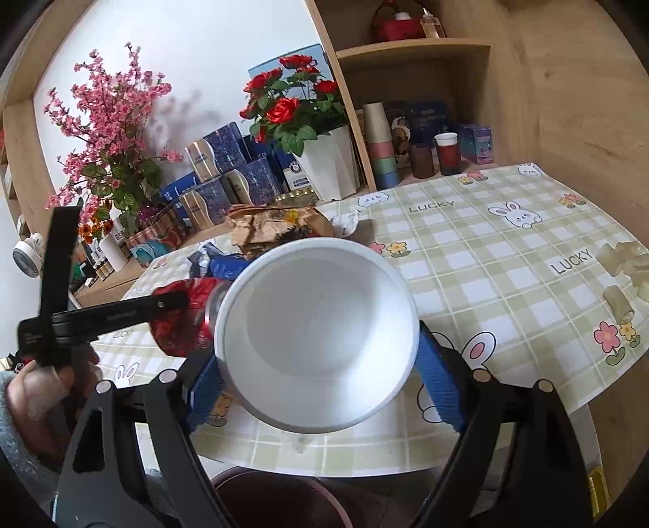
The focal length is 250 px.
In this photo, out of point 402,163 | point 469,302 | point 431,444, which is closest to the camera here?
point 431,444

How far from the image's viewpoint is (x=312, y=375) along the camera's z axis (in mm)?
115

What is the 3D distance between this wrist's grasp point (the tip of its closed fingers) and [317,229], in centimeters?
15.7

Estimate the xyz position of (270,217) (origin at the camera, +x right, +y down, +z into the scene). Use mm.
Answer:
(-60, -47, 265)

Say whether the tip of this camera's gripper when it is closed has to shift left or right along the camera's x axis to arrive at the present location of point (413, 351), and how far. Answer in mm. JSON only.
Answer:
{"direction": "right", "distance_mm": 36}

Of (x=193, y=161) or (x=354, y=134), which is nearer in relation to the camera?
(x=354, y=134)

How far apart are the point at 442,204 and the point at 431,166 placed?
0.832 feet

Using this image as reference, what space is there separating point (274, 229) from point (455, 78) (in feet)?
2.77

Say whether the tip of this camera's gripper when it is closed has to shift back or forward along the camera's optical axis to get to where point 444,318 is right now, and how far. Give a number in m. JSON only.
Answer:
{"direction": "forward", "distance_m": 0.103}

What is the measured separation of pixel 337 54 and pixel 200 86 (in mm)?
684

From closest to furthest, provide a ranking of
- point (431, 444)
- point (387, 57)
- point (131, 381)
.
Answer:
point (431, 444) < point (131, 381) < point (387, 57)

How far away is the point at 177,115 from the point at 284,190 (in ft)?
2.07

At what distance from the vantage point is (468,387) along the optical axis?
6.4cm

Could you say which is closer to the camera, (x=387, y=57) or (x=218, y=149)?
(x=387, y=57)

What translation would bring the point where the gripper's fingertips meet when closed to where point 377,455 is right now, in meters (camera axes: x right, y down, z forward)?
(0.039, 0.111, 0.015)

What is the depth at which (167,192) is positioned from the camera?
0.93 metres

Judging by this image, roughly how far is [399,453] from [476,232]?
316mm

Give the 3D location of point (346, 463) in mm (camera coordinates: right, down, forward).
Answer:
(16, 156, 146)

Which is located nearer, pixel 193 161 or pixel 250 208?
pixel 250 208

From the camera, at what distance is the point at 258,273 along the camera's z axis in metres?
0.09

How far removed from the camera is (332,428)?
0.09 meters

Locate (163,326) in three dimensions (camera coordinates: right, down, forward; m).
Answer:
(-0.155, 0.063, 0.198)

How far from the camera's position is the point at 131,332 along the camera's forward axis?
38.9 cm

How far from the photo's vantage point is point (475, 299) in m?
0.24

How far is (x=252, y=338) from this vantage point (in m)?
0.10

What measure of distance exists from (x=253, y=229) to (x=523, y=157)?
0.70m

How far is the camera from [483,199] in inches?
15.66
